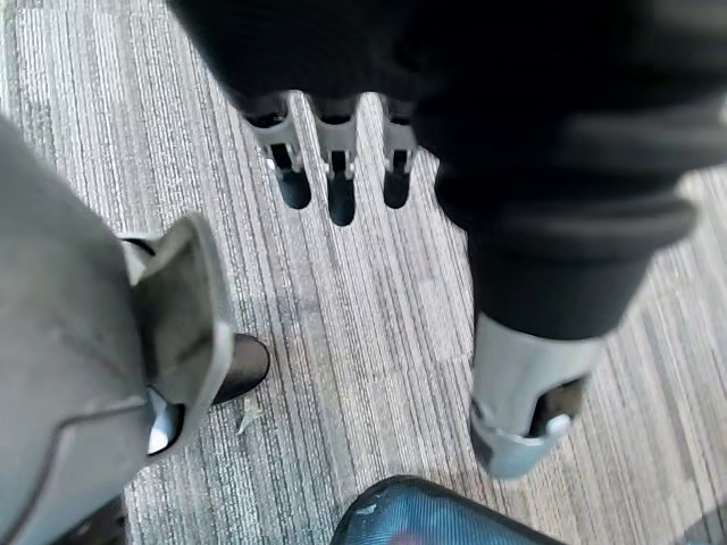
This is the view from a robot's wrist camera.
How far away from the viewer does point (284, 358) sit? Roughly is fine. about 38 centimetres
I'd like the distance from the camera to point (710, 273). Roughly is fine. about 76 centimetres
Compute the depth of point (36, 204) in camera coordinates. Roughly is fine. about 7 centimetres
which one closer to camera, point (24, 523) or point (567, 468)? point (24, 523)
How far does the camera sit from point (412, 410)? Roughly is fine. about 42 centimetres
